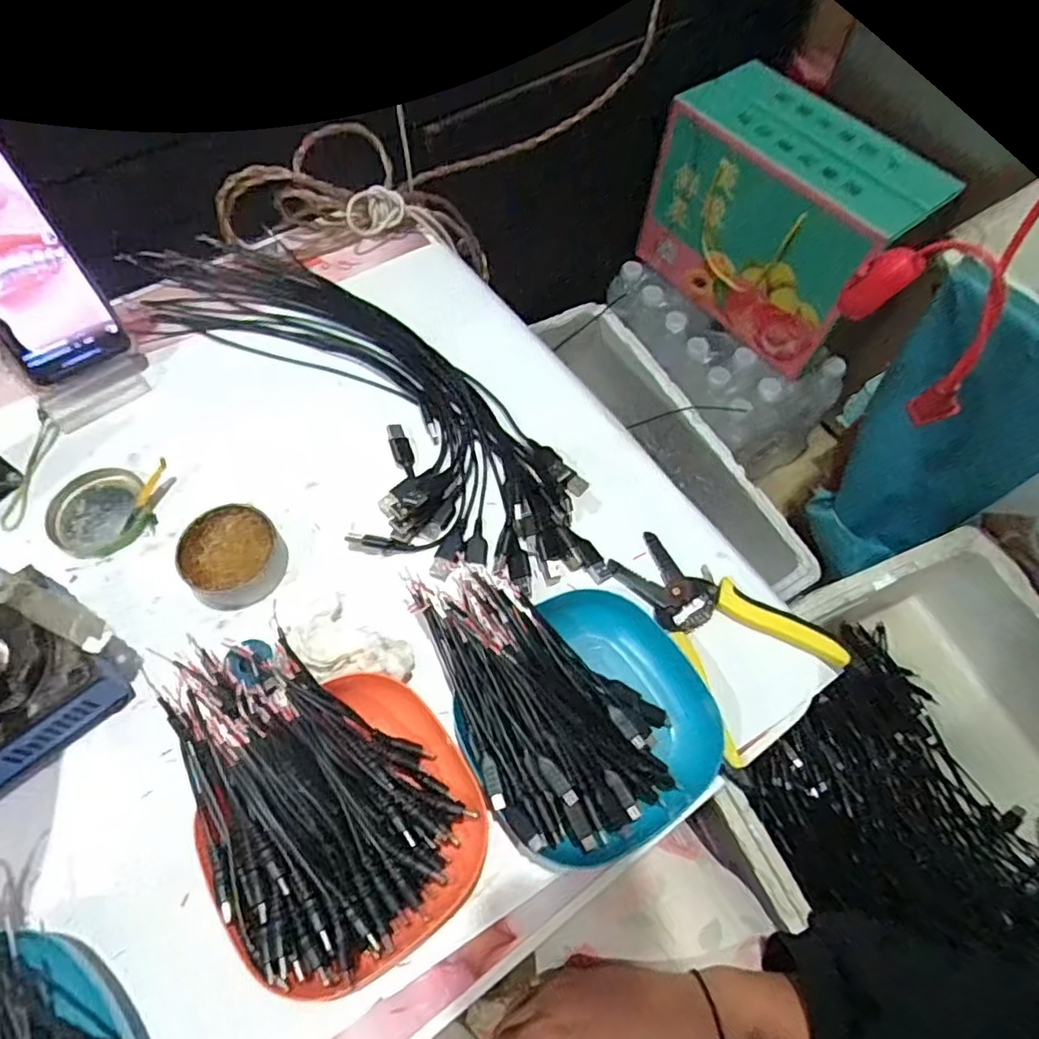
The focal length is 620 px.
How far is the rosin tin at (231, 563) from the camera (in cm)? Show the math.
Edges: (175, 557), (287, 557)
Physical size across the view ≈ 7.6 cm
Apparent size = 287 - 175 = 112 px
Depth = focal length × physical size / apparent size = 620 × 7.6 / 112 = 42.1 cm
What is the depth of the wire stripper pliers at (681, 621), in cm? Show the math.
Edges: (605, 562), (851, 663)
Physical size across the view ≈ 17.7 cm
Apparent size = √((851 - 605)² + (663 - 562)²) = 266 px
Depth = focal length × physical size / apparent size = 620 × 17.7 / 266 = 41.3 cm
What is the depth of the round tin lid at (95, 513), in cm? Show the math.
Edges: (44, 521), (146, 521)
Physical size across the view ≈ 7.3 cm
Apparent size = 146 - 44 = 102 px
Depth = focal length × physical size / apparent size = 620 × 7.3 / 102 = 44.4 cm
